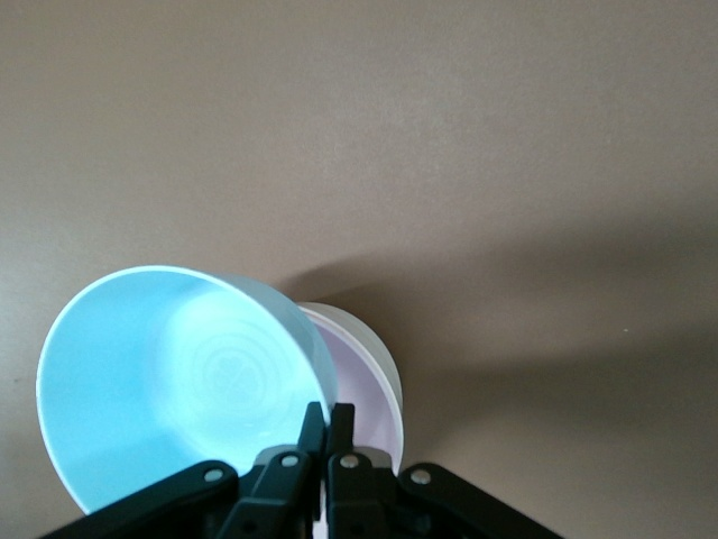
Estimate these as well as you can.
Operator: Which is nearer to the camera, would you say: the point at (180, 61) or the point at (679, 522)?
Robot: the point at (679, 522)
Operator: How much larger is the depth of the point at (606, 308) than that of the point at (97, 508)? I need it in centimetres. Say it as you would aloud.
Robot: four centimetres
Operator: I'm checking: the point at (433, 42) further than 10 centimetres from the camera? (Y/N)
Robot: Y
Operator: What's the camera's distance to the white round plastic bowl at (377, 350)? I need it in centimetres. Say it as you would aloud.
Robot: twenty-one centimetres
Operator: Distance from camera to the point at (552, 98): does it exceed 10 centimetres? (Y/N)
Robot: Y
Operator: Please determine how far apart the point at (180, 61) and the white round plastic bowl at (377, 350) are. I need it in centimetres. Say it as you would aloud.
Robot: twenty centimetres
